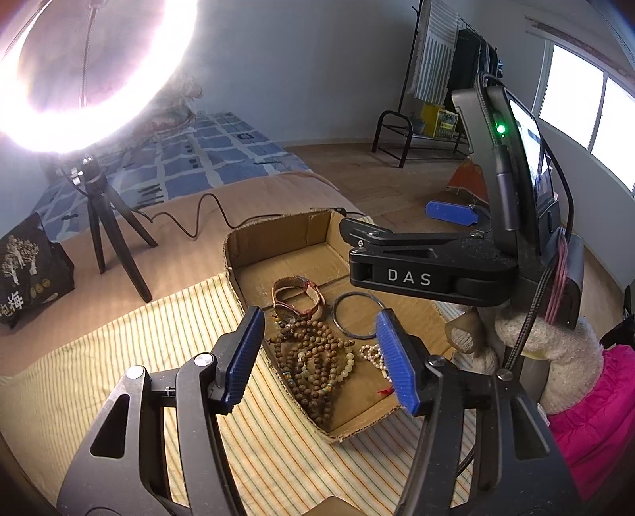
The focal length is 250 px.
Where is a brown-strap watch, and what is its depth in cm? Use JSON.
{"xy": [287, 312], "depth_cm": 26.3}
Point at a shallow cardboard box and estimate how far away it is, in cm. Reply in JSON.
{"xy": [305, 244], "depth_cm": 37.1}
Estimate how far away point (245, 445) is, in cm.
16.7
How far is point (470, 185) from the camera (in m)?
1.297
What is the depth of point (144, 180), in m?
0.539
